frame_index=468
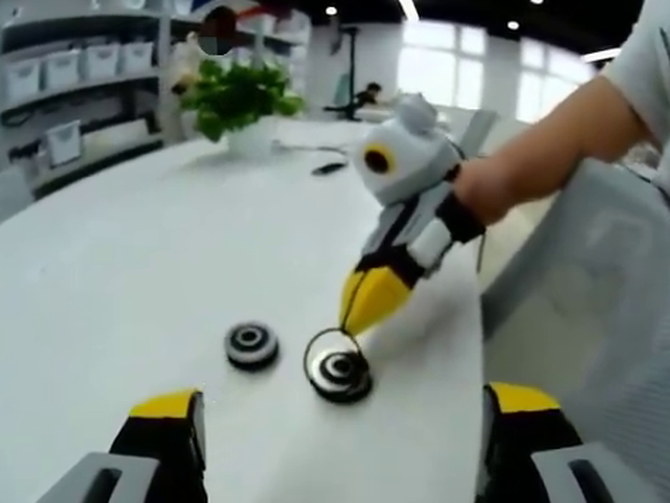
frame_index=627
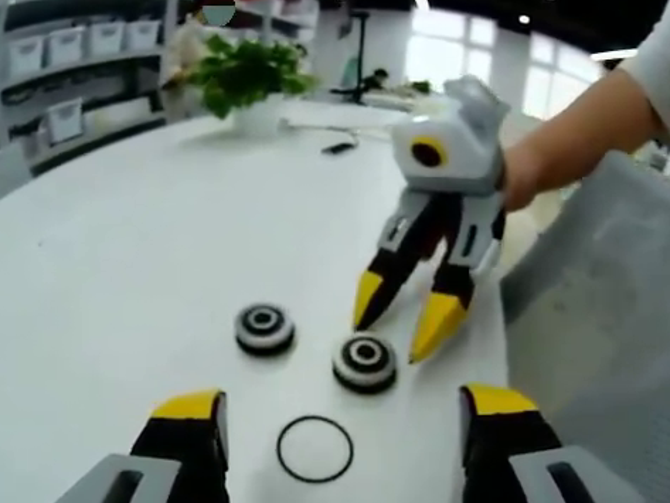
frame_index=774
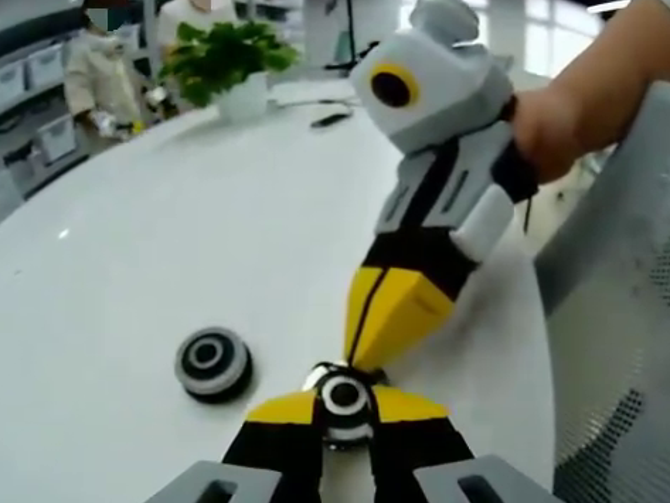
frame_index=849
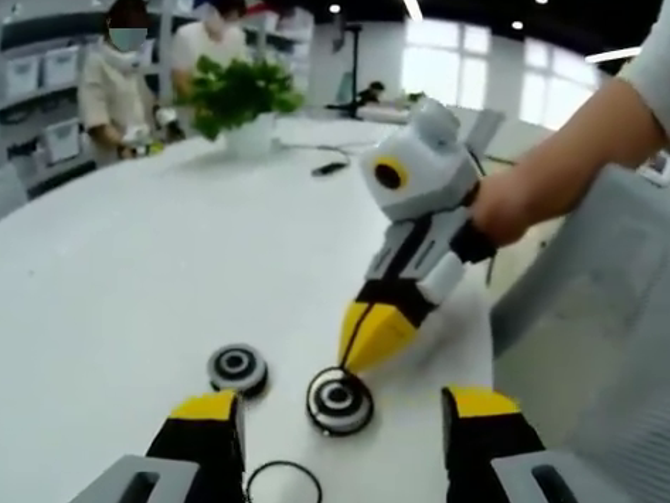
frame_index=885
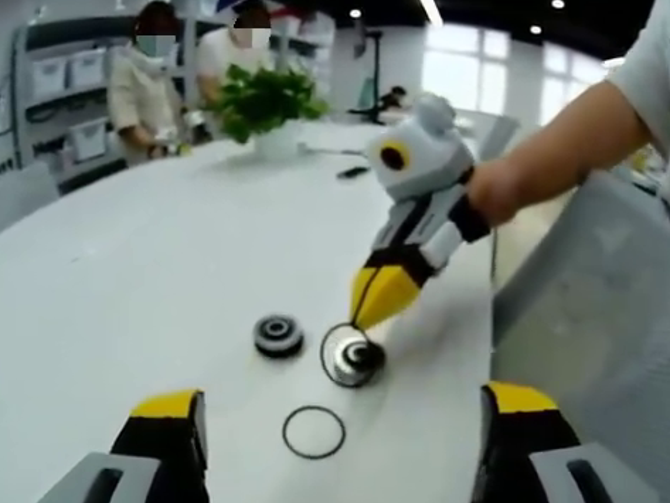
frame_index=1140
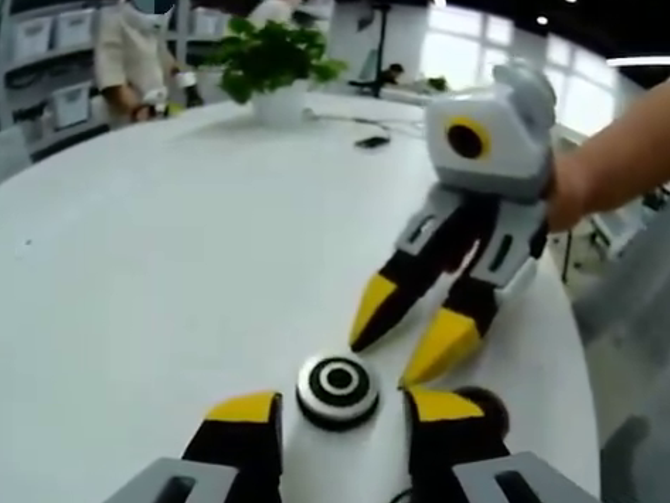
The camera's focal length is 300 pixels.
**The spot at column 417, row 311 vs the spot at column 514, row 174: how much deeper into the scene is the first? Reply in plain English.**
Close to 7.1 cm.

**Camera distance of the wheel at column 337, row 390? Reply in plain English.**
Roughly 13.8 cm from the viewpoint.

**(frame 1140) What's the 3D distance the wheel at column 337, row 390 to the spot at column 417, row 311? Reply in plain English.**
Looks like 10.4 cm.

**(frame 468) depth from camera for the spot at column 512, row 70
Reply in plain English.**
I'd say 353.7 cm.

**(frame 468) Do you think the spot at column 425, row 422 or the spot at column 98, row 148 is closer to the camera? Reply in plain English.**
The spot at column 425, row 422 is in front.

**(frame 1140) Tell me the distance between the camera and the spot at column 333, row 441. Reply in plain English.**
That's 13.2 cm.

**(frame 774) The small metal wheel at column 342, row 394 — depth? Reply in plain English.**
I'd estimate 12.4 cm.

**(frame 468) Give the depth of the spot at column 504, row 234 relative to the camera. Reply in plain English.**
Depth: 209.5 cm.

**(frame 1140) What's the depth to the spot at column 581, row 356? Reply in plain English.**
Close to 17.8 cm.

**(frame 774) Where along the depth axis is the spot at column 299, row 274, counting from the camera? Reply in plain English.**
I'd estimate 22.1 cm.

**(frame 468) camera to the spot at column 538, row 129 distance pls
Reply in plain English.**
It's roughly 23.4 cm from the lens.

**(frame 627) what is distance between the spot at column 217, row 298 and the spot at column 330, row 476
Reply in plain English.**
About 17.5 cm.

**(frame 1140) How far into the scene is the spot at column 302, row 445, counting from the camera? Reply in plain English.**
Looks like 12.9 cm.

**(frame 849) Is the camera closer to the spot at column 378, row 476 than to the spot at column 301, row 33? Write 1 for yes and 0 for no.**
1

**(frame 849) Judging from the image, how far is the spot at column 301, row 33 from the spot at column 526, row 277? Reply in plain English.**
That's roughly 474.1 cm.

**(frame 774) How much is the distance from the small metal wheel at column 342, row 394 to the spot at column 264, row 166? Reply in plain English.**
~36.4 cm

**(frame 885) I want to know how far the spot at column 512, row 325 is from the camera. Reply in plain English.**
Roughly 29.6 cm from the viewpoint.

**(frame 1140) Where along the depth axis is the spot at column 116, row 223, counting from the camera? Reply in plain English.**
Close to 28.7 cm.

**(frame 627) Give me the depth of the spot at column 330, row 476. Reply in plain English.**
13.2 cm from the camera.

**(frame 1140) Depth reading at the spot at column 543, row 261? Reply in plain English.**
About 29.6 cm.

